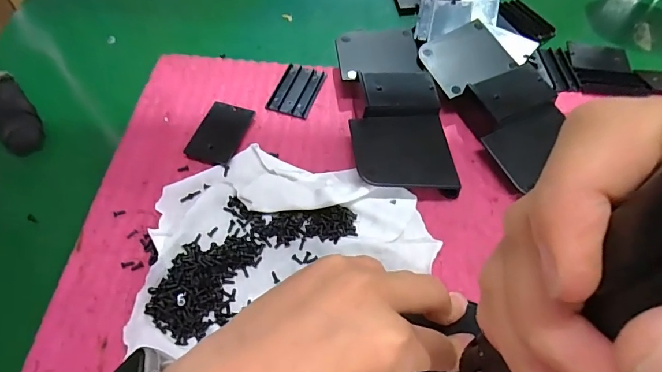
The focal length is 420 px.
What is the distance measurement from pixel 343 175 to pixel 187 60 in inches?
7.24

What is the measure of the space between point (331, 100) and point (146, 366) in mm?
245

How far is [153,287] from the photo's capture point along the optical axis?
263 millimetres

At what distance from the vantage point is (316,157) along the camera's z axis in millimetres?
326

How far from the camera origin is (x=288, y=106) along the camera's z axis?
1.139 feet

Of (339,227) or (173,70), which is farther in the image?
(173,70)

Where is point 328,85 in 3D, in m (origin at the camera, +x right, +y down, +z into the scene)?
(-0.002, -0.086, 0.362)

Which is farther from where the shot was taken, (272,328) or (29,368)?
(29,368)

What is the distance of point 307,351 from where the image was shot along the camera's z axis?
0.169 m

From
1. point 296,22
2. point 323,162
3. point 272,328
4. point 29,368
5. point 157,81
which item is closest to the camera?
point 272,328

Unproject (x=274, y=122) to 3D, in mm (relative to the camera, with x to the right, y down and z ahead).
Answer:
(-45, -51, 341)

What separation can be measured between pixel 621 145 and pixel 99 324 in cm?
28.1

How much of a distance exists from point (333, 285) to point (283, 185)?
13.0 cm

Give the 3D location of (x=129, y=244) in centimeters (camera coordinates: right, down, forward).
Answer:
(-13.6, 4.0, 28.5)

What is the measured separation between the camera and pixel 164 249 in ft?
0.893

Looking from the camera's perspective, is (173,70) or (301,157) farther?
(173,70)

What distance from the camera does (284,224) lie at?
28.9 cm

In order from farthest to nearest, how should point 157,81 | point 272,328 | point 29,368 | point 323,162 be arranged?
point 157,81 → point 323,162 → point 29,368 → point 272,328

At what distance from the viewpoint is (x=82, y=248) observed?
28.2 cm

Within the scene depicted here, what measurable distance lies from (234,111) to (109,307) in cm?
16.7

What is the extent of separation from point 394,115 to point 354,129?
1.26 inches

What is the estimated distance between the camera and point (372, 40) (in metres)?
0.367

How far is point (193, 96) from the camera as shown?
35.5 centimetres
